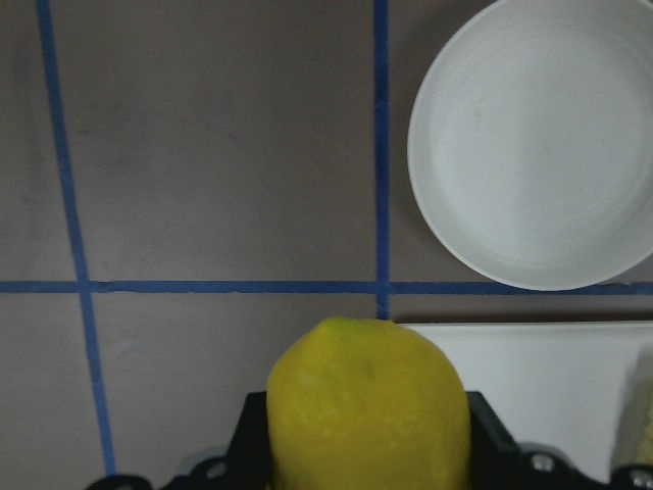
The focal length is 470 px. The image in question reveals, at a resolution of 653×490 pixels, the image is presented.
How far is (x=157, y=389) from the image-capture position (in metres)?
0.397

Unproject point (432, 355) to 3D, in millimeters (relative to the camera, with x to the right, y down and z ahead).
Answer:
(30, 32, 137)

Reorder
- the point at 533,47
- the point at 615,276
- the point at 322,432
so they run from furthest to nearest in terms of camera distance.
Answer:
1. the point at 615,276
2. the point at 533,47
3. the point at 322,432

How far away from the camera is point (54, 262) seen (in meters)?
0.376

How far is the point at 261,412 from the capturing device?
0.141 meters

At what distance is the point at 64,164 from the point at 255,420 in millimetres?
304

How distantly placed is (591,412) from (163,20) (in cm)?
43.8

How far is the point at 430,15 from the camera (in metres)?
0.319

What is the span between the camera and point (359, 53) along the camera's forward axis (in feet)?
1.074

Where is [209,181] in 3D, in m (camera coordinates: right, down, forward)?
(-0.089, -0.048, 0.354)

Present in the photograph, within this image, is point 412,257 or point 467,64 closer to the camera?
point 467,64

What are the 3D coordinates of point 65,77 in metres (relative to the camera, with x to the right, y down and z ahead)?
(-0.190, -0.121, 0.341)

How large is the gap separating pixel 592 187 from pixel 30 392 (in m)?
0.479

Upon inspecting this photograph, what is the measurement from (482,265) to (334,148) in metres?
0.135

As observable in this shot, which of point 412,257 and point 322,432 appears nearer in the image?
point 322,432

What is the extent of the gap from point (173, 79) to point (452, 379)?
29.4cm

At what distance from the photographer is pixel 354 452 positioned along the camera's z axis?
119mm

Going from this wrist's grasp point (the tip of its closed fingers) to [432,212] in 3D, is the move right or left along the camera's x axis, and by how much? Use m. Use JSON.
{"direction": "right", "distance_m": 0.060}

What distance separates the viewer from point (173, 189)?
14.04 inches

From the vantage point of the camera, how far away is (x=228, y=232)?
1.189 ft

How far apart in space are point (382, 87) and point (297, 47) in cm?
6.5

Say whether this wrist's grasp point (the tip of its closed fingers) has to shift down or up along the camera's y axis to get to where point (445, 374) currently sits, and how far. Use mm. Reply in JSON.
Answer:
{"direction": "up", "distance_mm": 21}

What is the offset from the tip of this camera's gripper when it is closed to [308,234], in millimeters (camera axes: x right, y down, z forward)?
(-27, -66, 199)

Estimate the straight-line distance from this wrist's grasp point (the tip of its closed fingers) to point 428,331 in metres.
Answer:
0.220

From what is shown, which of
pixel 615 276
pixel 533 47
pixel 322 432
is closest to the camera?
pixel 322 432

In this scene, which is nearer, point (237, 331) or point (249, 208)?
point (249, 208)

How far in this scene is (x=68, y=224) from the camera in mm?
368
